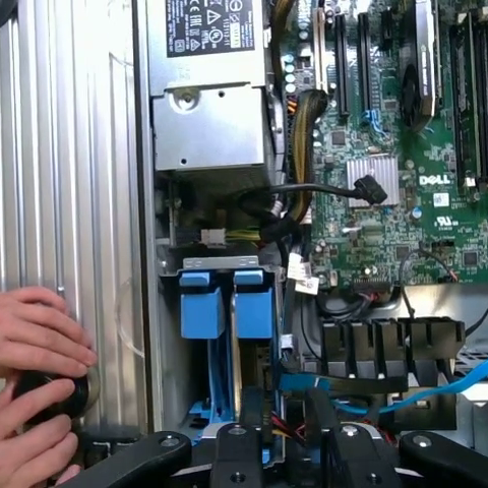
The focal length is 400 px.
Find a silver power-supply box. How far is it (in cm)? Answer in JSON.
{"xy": [208, 45], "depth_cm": 22.8}
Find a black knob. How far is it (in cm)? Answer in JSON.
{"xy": [75, 406], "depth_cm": 38.3}
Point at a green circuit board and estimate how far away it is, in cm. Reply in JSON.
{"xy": [486, 233], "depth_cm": 35.7}
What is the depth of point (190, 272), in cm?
24.1
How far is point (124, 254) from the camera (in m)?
0.41
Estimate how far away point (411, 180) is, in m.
0.36
